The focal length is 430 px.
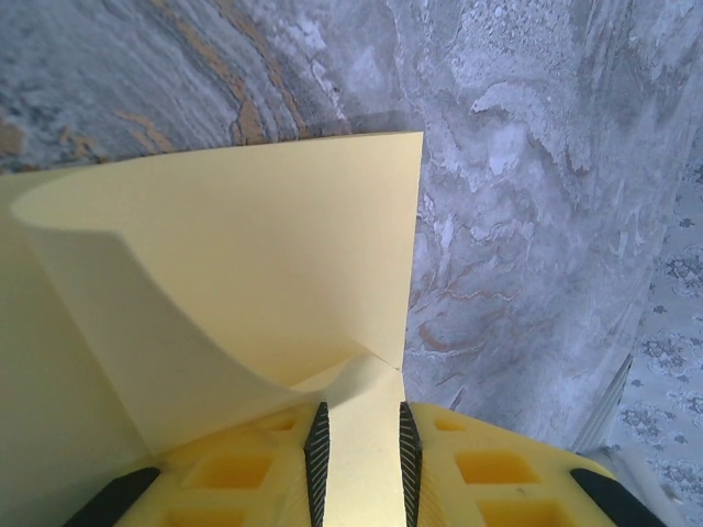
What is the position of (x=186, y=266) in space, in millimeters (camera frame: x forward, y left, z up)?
(62, 25, 0)

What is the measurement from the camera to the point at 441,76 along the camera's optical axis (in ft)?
0.319

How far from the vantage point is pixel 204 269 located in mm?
64

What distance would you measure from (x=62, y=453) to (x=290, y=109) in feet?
0.195

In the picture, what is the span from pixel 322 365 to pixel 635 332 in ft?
1.854

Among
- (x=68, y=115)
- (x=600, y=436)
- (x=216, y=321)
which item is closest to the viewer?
(x=68, y=115)

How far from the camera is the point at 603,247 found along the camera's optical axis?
26.8 centimetres

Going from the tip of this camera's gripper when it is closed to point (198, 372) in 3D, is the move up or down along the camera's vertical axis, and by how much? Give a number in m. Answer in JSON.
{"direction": "up", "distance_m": 0.018}

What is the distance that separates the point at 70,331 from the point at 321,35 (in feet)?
0.188

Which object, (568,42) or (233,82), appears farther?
(568,42)

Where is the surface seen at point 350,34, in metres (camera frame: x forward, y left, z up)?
(0.075, 0.001, 0.040)

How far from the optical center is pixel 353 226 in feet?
0.282

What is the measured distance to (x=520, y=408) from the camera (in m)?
0.225

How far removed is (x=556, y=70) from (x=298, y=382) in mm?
132

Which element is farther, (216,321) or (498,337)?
(498,337)

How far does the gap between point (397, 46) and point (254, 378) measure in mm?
69

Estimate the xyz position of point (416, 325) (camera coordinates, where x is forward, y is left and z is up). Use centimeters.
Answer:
(12.0, -1.7, -1.7)

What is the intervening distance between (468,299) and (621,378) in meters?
0.529

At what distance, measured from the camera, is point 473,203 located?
12.5 cm

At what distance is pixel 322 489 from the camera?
87mm

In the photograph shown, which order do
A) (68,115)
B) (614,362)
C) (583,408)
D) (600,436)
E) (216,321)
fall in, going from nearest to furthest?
(68,115), (216,321), (583,408), (614,362), (600,436)

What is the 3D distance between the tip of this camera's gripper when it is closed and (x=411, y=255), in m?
0.041

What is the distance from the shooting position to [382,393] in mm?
110

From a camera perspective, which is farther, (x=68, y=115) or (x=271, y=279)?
(x=271, y=279)

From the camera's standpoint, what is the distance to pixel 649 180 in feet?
1.065

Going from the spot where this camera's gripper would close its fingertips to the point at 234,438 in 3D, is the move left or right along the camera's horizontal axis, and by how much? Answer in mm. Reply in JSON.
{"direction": "left", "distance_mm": 22}

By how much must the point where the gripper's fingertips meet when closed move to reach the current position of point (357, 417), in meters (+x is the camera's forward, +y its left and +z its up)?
(0.011, 0.001, -0.002)
